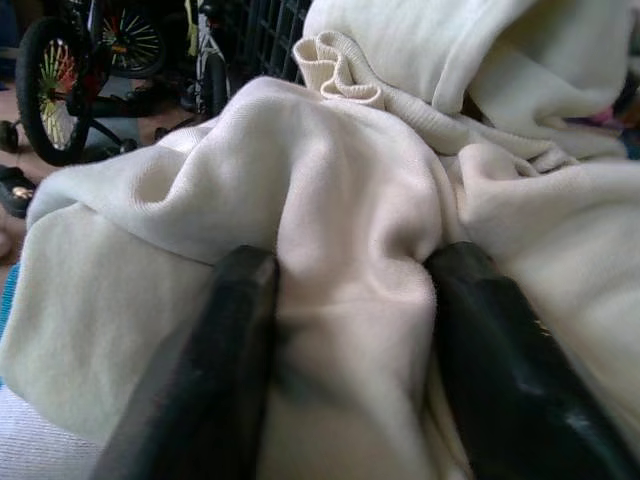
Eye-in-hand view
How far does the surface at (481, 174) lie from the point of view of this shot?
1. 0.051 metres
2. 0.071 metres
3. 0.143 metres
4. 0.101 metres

4

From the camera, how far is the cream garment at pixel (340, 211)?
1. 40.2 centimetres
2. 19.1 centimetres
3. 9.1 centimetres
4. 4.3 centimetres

3

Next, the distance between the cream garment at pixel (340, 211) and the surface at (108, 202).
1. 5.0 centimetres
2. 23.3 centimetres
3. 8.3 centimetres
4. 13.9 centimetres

1

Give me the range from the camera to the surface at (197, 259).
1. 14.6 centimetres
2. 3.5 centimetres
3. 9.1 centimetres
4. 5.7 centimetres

3

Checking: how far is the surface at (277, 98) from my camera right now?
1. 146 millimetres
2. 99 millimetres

2

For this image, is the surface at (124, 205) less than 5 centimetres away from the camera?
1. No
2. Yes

1

